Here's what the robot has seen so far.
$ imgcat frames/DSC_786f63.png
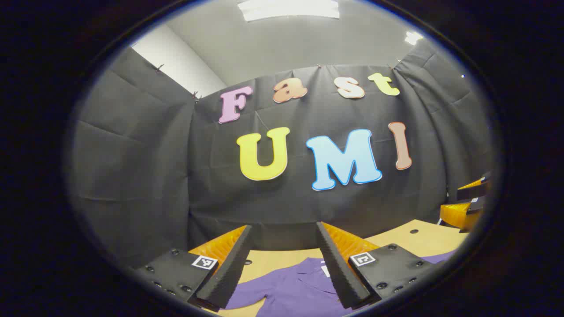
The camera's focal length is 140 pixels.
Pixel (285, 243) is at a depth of 28.5 inches.
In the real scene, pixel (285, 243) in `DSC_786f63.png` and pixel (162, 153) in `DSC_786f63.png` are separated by 47.2 inches, point to point.
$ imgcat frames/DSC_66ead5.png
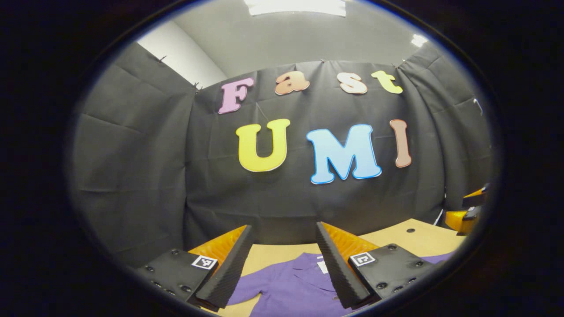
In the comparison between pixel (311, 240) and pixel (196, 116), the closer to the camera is pixel (311, 240).
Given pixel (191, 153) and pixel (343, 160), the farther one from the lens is pixel (191, 153).
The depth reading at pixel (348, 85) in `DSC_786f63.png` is 31.7 inches.
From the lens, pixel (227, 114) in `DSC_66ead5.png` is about 40.3 inches away.
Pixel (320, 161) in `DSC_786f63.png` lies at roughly 29.8 inches from the camera.
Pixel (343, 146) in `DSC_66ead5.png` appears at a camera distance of 28.5 inches.
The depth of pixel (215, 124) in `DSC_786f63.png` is 42.4 inches.
